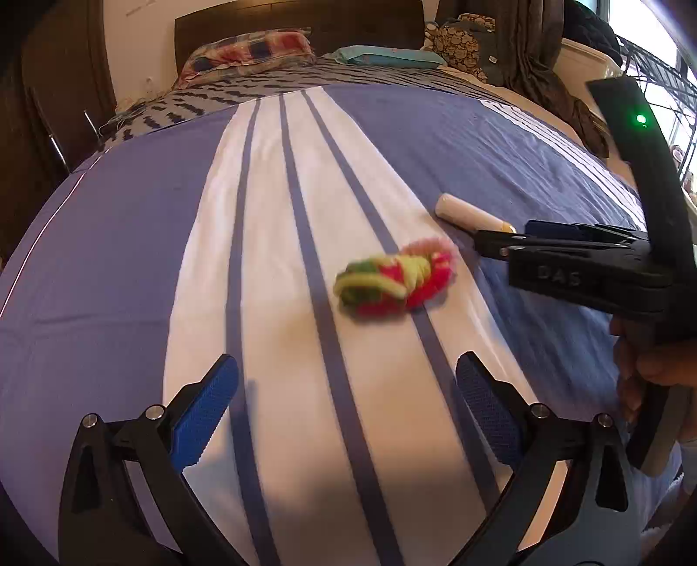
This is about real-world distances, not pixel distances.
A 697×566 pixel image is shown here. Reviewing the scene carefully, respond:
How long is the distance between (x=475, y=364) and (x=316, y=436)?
78mm

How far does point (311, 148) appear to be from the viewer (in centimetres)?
28.7

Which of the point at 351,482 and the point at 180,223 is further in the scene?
the point at 180,223

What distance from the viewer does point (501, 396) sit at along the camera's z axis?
0.072 metres

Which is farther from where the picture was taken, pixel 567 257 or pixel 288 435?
pixel 288 435

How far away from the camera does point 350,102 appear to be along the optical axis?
0.425 meters

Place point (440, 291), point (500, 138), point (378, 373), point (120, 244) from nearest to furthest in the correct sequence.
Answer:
point (378, 373) < point (440, 291) < point (120, 244) < point (500, 138)

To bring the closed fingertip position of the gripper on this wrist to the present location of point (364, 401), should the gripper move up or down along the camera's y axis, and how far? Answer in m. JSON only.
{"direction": "down", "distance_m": 0.023}

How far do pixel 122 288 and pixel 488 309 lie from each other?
0.894 feet

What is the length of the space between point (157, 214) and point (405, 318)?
25.9 centimetres

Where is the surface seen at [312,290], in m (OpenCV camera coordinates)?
(-0.023, 0.006, 0.162)

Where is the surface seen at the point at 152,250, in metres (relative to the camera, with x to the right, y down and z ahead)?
(-0.171, -0.026, 0.187)

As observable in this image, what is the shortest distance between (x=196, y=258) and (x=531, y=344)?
240 millimetres

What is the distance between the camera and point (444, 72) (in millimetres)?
966

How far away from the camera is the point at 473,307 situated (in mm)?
152

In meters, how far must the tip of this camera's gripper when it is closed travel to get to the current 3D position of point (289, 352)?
0.032

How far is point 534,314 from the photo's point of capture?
147 mm

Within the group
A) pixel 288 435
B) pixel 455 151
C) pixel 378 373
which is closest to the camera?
pixel 288 435

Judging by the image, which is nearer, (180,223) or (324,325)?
(324,325)

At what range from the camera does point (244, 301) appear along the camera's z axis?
0.516ft

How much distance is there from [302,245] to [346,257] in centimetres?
3.4

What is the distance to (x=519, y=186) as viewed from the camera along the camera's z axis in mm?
248

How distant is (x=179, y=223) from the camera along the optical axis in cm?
20.9

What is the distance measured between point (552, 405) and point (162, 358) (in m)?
0.231

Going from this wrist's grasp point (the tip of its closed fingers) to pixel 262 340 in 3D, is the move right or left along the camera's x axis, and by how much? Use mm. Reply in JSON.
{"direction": "left", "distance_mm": 48}

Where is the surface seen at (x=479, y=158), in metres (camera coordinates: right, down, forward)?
(0.166, -0.156, 0.286)

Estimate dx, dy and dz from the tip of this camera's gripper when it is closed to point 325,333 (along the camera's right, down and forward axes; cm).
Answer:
(-1.3, -0.6, 1.3)
